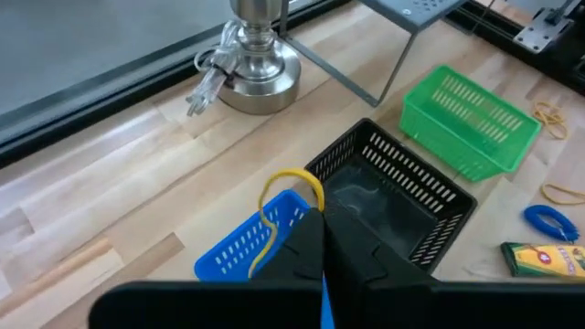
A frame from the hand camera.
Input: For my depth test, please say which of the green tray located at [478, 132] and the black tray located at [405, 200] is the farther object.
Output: Looks like the green tray.
